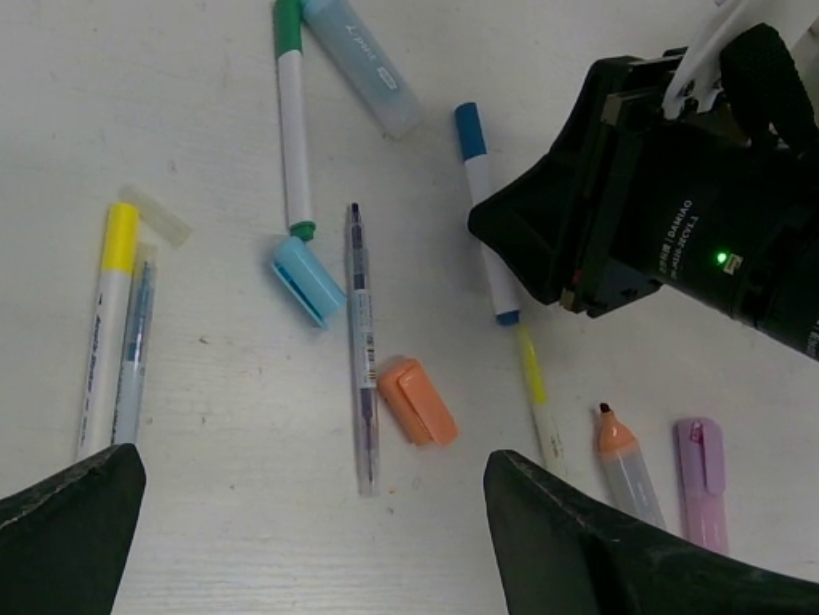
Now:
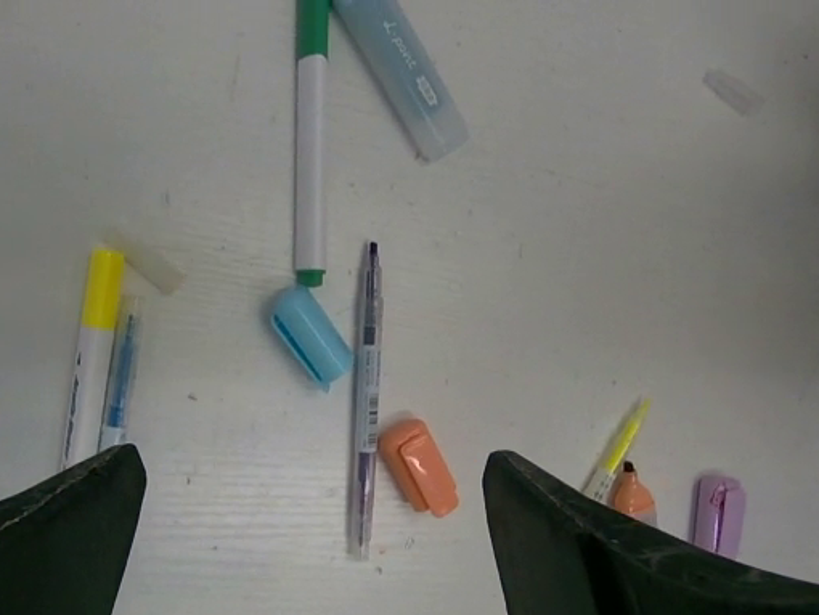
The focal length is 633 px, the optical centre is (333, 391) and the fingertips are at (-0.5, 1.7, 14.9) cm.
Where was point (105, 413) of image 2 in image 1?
[124, 349]
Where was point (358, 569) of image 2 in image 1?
[370, 506]
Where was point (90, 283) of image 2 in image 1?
[110, 231]
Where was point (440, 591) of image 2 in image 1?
[451, 530]
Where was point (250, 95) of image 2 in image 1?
[240, 85]
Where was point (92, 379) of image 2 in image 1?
[112, 317]
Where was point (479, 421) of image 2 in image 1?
[466, 364]
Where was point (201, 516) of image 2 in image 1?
[217, 455]
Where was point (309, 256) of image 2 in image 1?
[300, 213]
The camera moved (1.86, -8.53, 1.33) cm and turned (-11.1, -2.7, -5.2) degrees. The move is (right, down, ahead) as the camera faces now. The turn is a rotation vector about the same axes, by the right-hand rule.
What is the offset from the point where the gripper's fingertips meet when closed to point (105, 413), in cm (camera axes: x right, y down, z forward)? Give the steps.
Match in image 1: (124, 349)
Lens distortion: small
Corrected for the turn = (124, 349) rotated by (11.1, 2.7, 5.2) degrees = (160, 206)
Disparity in y = 206 - 413 = -207 px
Pixels from centre = 206 - 391 = -185 px
Depth = (focal length * move down - pixels from centre * move ahead) / disparity = (633 * (-8.53) - (-185) * 1.33) / (-207) = (-5399.49 - (-246.05)) / (-207) = -5153.44 / (-207) = 24.9 cm
Right of the camera = (x - centre x) * depth / focal length = (105 - 333) * 24.9 / 633 = -9.0 cm
Down from the camera = (y - centre y) * depth / focal length = (413 - 391) * 24.9 / 633 = 0.9 cm
From the fingertips = (right, down, depth) - fingertips = (-9.0, 0.9, 24.9) - (-0.5, 1.7, 14.9) = (-8.5, -0.8, 10.0) cm
Between the fingers? no
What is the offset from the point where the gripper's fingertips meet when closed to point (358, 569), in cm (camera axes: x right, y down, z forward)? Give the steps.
Match in image 1: (370, 506)
Lens distortion: small
Corrected for the turn = (370, 506) rotated by (11.1, 2.7, 5.2) degrees = (394, 387)
Disparity in y = 387 - 569 = -182 px
Pixels from centre = 387 - 391 = -4 px
Depth = (focal length * move down - pixels from centre * move ahead) / disparity = (633 * (-8.53) - (-4) * 1.33) / (-182) = (-5399.49 - (-5.32)) / (-182) = -5394.17 / (-182) = 29.6 cm
Right of the camera = (x - centre x) * depth / focal length = (358 - 333) * 29.6 / 633 = 1.2 cm
Down from the camera = (y - centre y) * depth / focal length = (569 - 391) * 29.6 / 633 = 8.3 cm
From the fingertips = (right, down, depth) - fingertips = (1.2, 8.3, 29.6) - (-0.5, 1.7, 14.9) = (1.7, 6.6, 14.7) cm
Between the fingers? no
